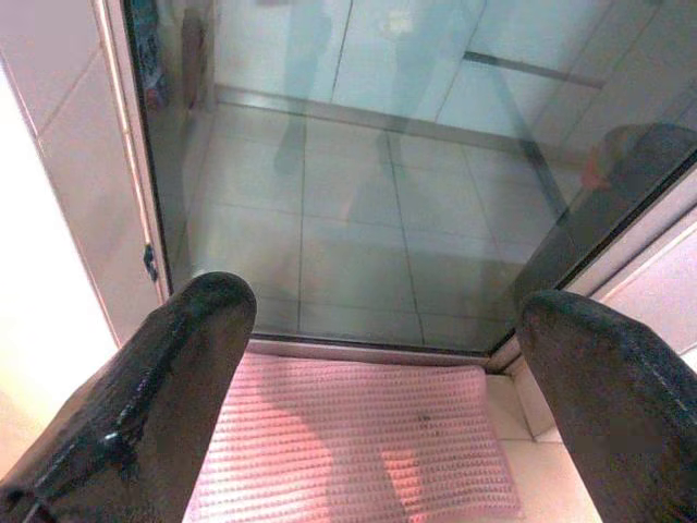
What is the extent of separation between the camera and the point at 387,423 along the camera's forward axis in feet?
2.64

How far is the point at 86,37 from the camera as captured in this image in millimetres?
329

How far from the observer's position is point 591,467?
0.259 ft

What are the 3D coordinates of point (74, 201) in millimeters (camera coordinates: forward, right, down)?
(355, -221, -49)

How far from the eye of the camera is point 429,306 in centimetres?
82.5

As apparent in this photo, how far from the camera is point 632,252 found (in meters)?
0.64

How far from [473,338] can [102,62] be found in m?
0.76

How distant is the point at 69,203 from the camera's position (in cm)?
34.5

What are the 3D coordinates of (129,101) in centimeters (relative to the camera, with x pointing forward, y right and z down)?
(42.4, -21.2, -15.4)

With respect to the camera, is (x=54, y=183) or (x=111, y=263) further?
(x=111, y=263)

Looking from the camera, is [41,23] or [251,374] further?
[251,374]

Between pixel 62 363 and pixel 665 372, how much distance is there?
588 mm

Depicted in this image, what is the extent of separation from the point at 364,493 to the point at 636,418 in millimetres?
738

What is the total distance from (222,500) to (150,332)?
70.5cm

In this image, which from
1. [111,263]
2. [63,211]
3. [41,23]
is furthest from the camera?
[111,263]

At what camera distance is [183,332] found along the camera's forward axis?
72 mm

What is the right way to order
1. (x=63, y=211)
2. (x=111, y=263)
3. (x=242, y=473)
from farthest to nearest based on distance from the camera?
(x=242, y=473)
(x=111, y=263)
(x=63, y=211)

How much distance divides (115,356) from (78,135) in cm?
34.2

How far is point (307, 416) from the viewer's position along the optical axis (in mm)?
781

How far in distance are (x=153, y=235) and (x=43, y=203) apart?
29.5 centimetres

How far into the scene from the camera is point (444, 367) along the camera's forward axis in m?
0.90

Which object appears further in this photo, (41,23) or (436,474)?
(436,474)

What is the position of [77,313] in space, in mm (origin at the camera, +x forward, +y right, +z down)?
(437, -269, 50)
